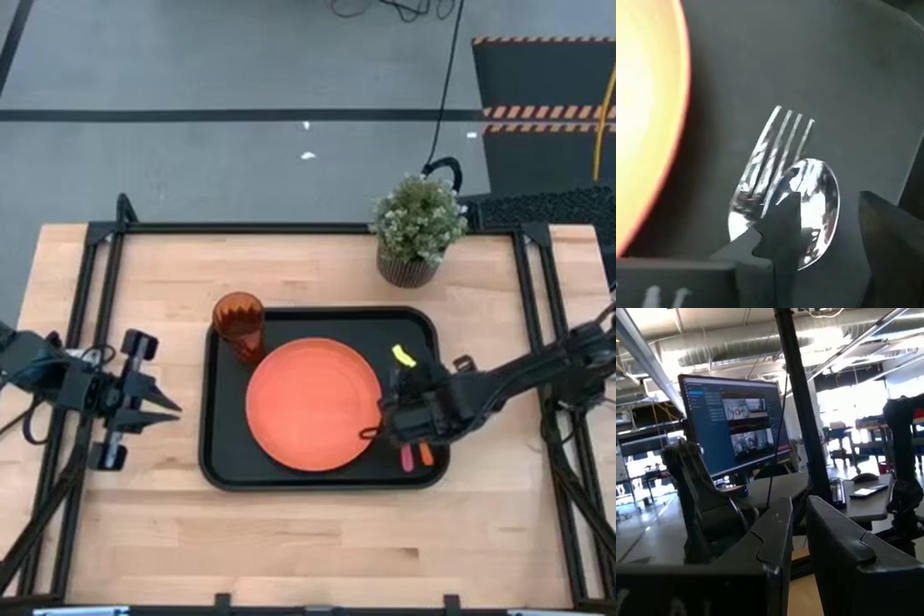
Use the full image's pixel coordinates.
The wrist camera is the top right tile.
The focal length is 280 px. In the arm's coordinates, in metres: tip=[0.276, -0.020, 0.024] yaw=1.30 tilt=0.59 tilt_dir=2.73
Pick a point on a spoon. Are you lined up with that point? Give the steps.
Spoon: at (816, 200)
Spot straight below the gripper: (818, 204)
Error right in the image ≈ -0.001 m
Error up in the image ≈ 0.002 m
Image right, in the arm's axes = (cos(yaw), sin(yaw)) = (cos(1.30), sin(1.30)) = (0.267, 0.964)
Image up, in the arm's axes = (-sin(yaw), cos(yaw)) = (-0.964, 0.267)
Move = error right × image right + error up × image up = -0.001 × (0.267, 0.964) + 0.002 × (-0.964, 0.267) = (-0.002, 0.000) m
Target = tip + move = (0.276, -0.020) + (-0.002, 0.000) = (0.274, -0.020) m
Distance to move = √((-0.002)² + 0.000²) = 0.002 m
Lined up (within 0.02 m)? 0.002 < 0.02, so yes
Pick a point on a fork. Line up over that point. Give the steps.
Fork: at (779, 135)
Spot straight below the gripper: (818, 204)
Error right in the image ≈ -0.020 m
Error up in the image ≈ 0.037 m
Image right, in the arm's axes = (cos(yaw), sin(yaw)) = (cos(1.30), sin(1.30)) = (0.267, 0.964)
Image up, in the arm's axes = (-sin(yaw), cos(yaw)) = (-0.964, 0.267)
Move = error right × image right + error up × image up = -0.020 × (0.267, 0.964) + 0.037 × (-0.964, 0.267) = (-0.041, -0.009) m
Target = tip + move = (0.276, -0.020) + (-0.041, -0.009) = (0.235, -0.029) m
Distance to move = √((-0.041)² + (-0.009)²) = 0.042 m
Lined up to begin with (within 0.02 m)? 0.042 ≥ 0.02, so no
